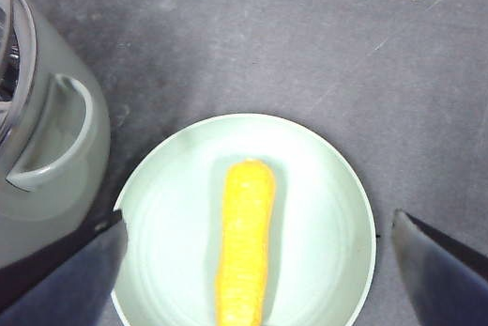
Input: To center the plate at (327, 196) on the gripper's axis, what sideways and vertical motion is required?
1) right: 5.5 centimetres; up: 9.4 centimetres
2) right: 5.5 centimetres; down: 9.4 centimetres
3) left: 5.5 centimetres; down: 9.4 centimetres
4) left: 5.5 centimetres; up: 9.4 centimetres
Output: 2
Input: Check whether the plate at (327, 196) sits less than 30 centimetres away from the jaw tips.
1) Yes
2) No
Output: 1
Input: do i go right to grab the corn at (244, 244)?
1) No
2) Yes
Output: 1
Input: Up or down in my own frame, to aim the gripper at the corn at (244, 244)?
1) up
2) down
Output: 2
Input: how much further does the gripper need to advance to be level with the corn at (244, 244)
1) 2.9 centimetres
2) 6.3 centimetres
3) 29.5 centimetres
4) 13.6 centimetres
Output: 4
